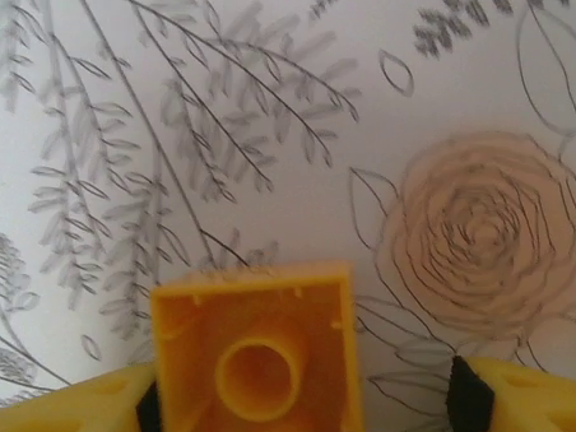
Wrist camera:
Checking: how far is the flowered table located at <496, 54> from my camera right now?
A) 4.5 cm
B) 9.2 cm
B
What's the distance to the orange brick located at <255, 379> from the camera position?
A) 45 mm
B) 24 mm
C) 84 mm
C
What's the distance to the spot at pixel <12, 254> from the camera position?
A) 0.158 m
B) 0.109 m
B
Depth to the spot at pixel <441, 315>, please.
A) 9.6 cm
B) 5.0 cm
A
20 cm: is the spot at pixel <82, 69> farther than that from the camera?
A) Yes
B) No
B
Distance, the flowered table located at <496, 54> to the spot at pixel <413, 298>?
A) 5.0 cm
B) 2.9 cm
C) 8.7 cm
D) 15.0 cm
A
